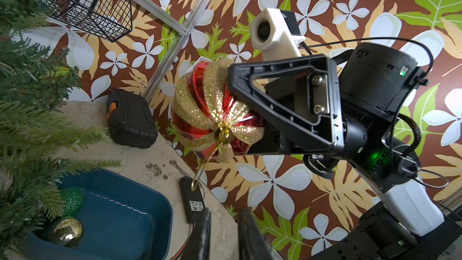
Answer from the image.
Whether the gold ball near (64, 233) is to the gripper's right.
no
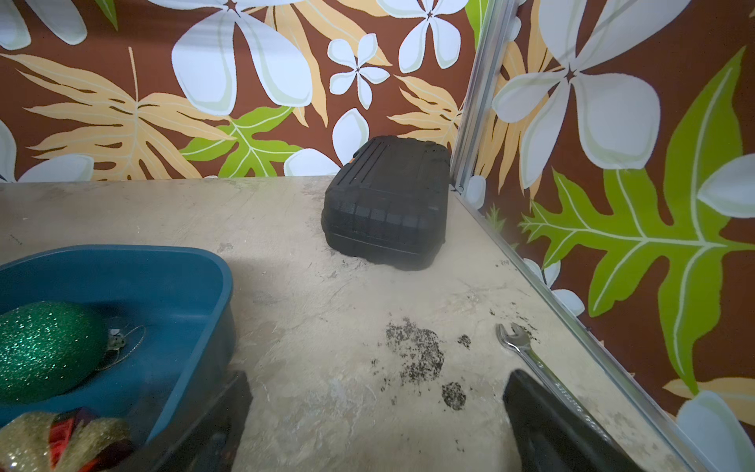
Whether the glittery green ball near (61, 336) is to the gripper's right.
no
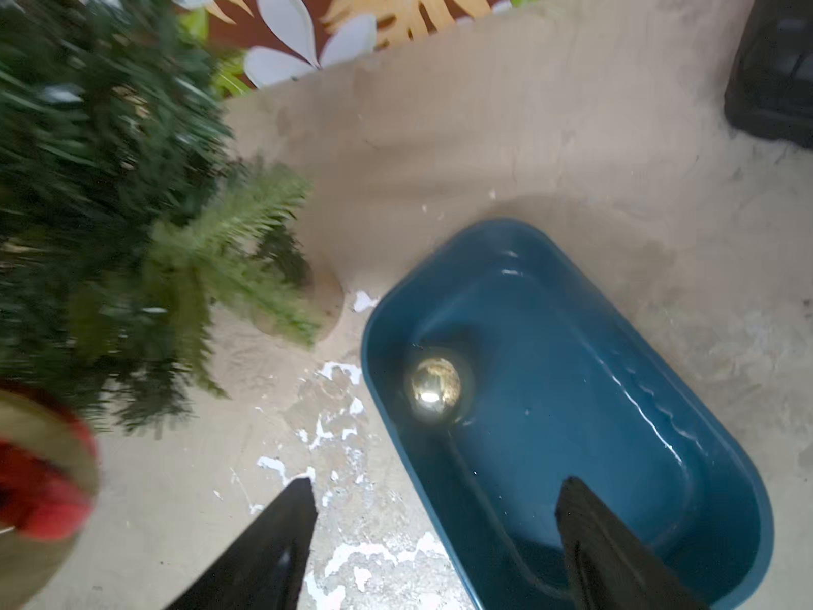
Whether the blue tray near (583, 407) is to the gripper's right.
yes
